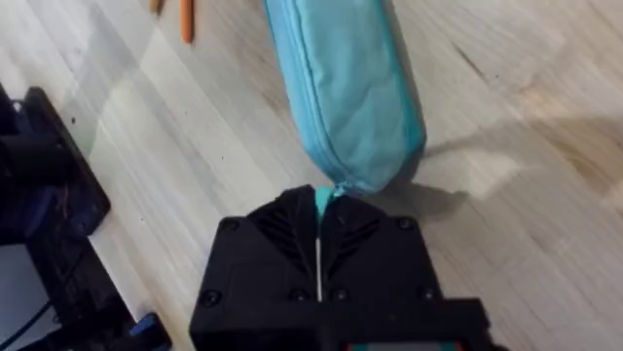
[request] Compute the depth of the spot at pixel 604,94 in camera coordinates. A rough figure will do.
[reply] 21 centimeters
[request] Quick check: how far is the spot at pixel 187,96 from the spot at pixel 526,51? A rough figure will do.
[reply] 29 centimeters
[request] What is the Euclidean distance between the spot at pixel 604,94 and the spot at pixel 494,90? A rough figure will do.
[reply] 6 centimeters
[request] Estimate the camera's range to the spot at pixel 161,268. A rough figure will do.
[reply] 40 centimeters
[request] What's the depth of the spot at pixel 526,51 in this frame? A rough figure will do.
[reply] 22 centimeters
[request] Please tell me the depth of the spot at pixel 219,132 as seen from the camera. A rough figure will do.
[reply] 34 centimeters
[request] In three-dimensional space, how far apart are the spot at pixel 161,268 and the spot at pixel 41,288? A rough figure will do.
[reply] 223 centimeters
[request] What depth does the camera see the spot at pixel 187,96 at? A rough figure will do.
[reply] 35 centimeters
